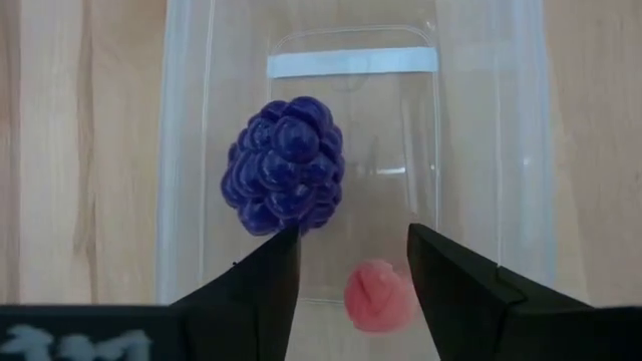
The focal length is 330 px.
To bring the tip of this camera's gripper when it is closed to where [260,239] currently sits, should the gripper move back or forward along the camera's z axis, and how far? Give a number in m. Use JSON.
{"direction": "forward", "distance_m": 0.044}

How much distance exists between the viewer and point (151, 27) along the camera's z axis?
176 millimetres

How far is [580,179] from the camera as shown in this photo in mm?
136

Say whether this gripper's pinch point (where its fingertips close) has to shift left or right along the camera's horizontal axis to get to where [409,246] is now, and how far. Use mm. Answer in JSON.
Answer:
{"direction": "right", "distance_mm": 17}

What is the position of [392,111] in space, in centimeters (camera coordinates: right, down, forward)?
(3.2, -3.2, 14.9)

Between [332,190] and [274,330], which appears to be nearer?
[274,330]

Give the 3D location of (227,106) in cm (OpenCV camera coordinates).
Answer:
(-4.8, -3.8, 16.4)

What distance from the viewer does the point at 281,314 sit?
7.8cm

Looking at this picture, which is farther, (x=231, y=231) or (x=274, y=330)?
(x=231, y=231)

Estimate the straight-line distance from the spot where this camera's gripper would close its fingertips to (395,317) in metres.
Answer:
0.03

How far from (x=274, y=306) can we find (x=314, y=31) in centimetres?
13.5

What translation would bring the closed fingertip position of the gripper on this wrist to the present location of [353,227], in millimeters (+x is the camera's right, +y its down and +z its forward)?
(4, 2, 38)

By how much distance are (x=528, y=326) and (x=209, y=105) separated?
0.520 ft

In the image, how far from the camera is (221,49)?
0.17 metres

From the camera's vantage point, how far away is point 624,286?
0.13 meters

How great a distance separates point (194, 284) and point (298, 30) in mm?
136

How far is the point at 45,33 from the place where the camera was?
187mm

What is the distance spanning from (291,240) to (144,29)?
0.16 metres

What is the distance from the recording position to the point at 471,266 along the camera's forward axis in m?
0.07

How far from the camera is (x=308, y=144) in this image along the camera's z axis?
112 millimetres

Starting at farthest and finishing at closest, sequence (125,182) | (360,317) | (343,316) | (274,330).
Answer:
(125,182)
(343,316)
(360,317)
(274,330)

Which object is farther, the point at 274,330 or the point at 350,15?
the point at 350,15

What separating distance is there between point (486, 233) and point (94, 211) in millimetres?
194

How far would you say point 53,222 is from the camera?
0.574 ft

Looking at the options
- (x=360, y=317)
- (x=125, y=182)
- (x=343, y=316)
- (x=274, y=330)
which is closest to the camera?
(x=274, y=330)

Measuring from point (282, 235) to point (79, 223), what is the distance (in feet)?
0.46

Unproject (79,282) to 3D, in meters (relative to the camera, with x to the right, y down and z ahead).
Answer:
(-0.127, 0.053, 0.169)
